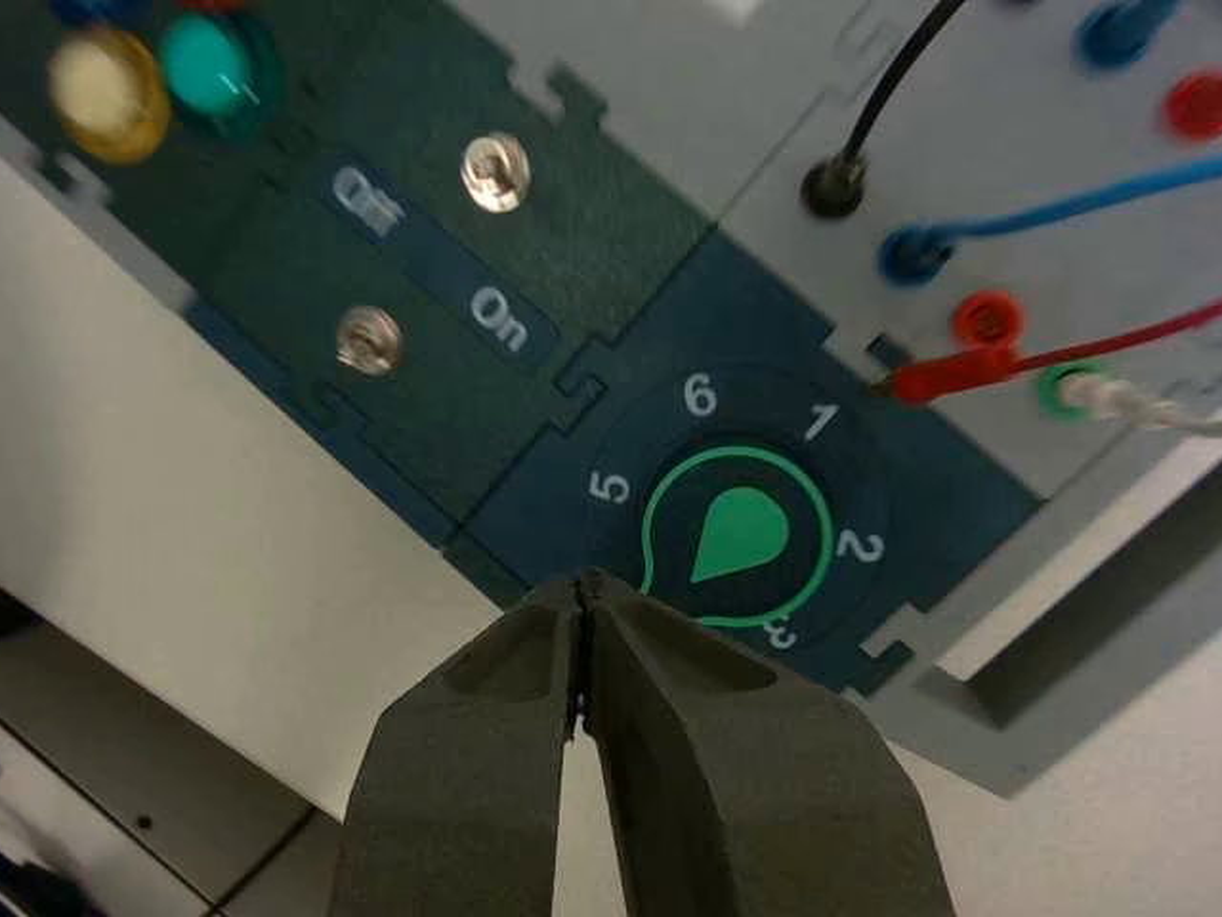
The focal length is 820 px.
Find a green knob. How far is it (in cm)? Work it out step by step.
Position in the image: (736, 537)
Edges: (700, 540), (786, 515)
Span in the image = sqrt((786 - 700)**2 + (540 - 515)**2) = 90 px
Actual span ~ 2.0 cm
Distance from the camera = focal length * actual span / span in the image = 820 * 2.0 / 90 = 18.2 cm
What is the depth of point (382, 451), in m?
0.219
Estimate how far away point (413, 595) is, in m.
0.319
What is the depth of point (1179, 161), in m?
0.171
